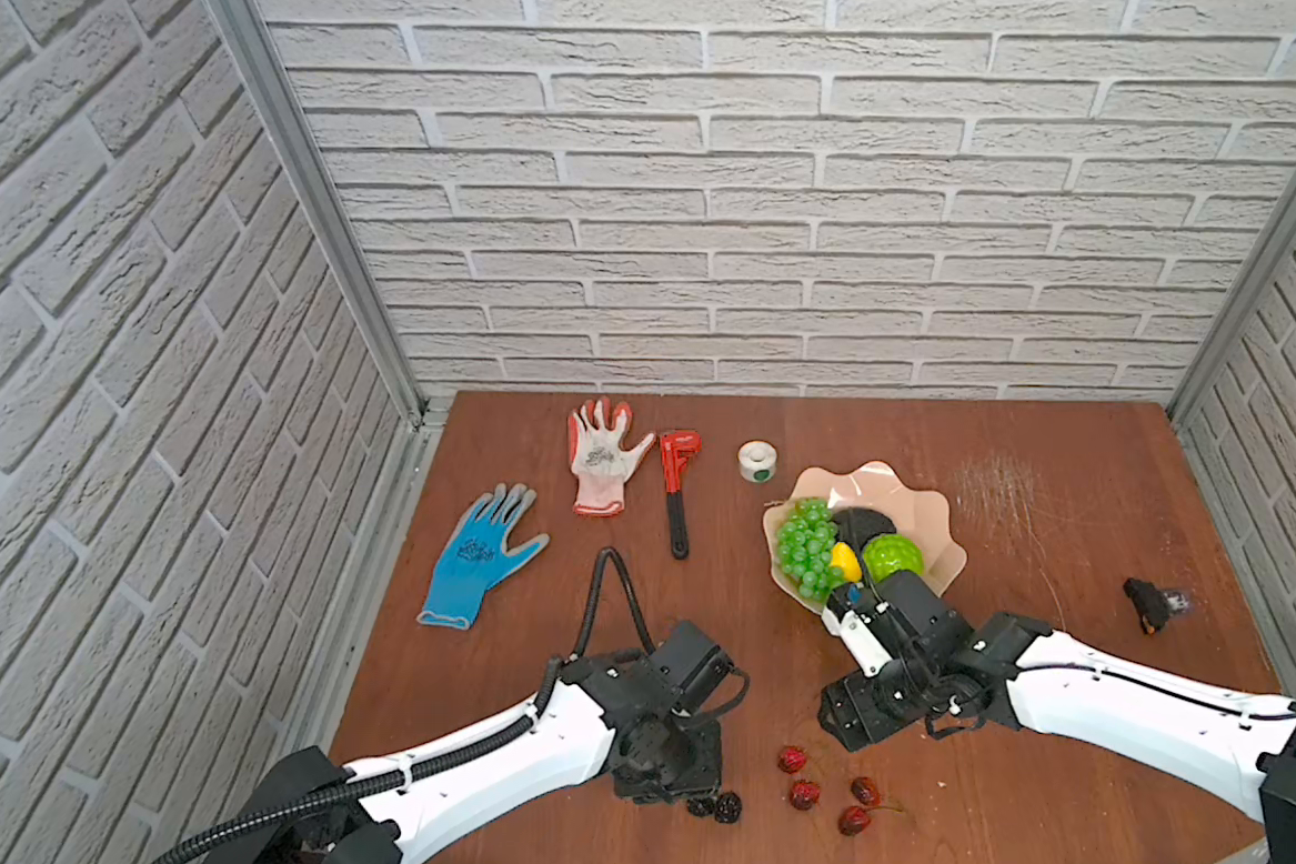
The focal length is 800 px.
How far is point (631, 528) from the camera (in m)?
1.100
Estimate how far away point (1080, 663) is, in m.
0.576
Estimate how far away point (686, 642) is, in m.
0.694
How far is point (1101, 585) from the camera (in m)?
1.049
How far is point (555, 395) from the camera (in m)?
1.253
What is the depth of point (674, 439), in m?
1.179
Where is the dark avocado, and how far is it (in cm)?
(859, 525), 103.1 cm
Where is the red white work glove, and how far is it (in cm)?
(603, 456), 116.1 cm
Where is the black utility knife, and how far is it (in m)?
(1153, 605), 1.015 m
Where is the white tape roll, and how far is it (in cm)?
(759, 460), 114.9 cm
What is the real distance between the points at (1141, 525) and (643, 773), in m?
0.776
